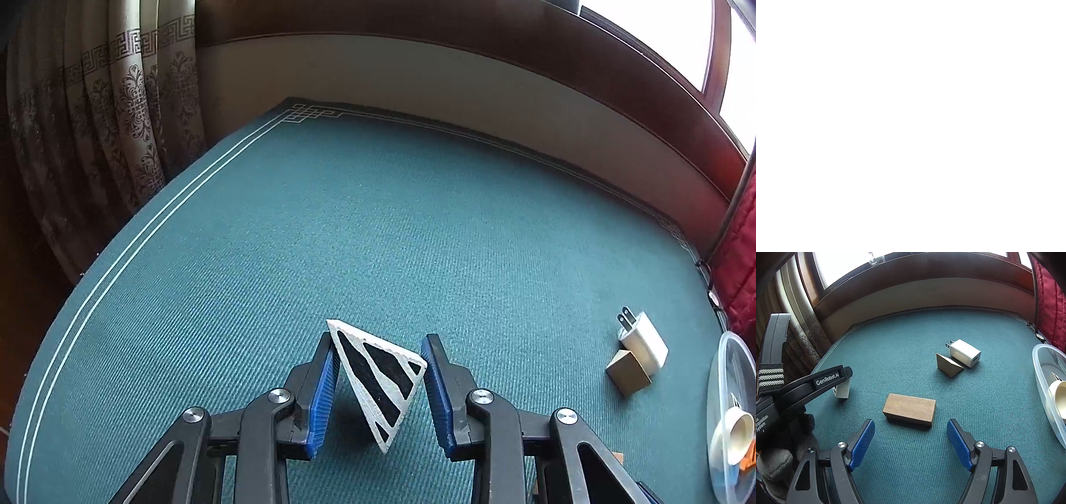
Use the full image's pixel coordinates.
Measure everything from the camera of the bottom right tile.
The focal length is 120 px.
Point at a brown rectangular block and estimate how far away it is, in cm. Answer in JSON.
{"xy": [910, 408], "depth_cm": 13.1}
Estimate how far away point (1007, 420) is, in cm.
10.3
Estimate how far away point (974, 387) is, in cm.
14.2
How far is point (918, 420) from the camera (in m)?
0.123
